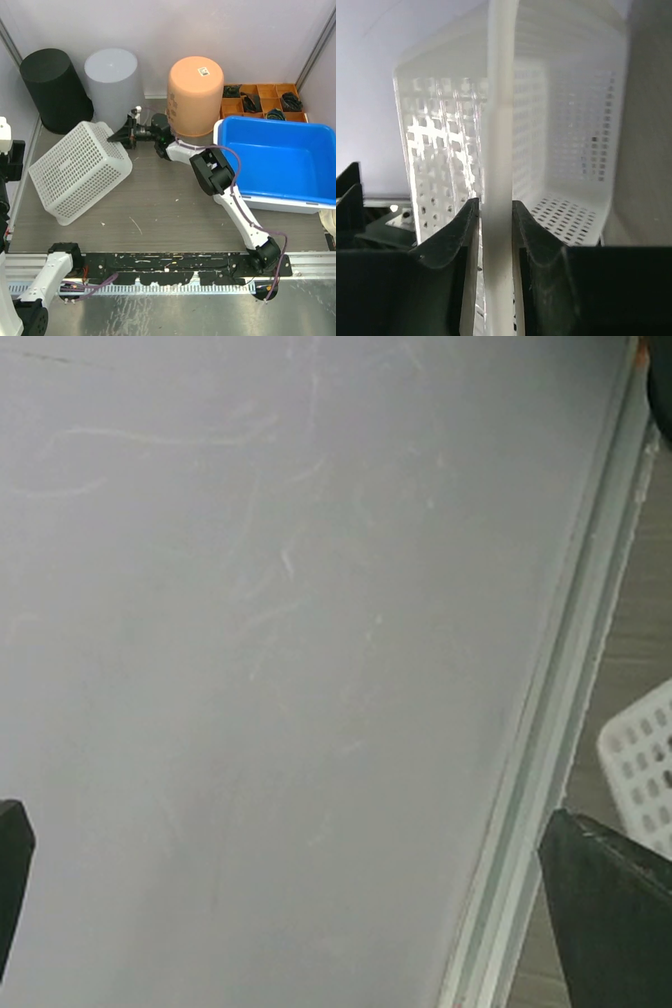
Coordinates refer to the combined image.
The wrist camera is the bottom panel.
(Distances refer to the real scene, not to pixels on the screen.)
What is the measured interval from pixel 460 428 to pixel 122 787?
0.33m

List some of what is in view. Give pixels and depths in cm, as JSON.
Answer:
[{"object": "metal rail", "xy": [551, 681], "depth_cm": 66.7}, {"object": "pale wall", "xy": [27, 516], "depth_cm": 33.9}]

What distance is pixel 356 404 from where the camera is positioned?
0.49 metres

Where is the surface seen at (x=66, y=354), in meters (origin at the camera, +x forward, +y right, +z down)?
(0.345, -0.106, -0.124)

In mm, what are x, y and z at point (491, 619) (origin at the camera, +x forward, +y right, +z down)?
(630, 110, -37)

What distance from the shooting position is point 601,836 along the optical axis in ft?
0.41

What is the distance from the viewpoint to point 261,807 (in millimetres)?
461

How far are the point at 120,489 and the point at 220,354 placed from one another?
0.09m

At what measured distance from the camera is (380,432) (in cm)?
50.6

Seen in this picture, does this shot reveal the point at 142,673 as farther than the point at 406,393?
No

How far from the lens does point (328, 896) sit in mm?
515

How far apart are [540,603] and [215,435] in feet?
1.15

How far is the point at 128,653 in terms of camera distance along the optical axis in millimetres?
383

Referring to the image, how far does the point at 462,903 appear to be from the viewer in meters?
0.64

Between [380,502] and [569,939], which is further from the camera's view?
[380,502]

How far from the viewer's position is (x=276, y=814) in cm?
47.1

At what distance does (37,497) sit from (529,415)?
409 millimetres

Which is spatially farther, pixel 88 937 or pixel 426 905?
pixel 426 905
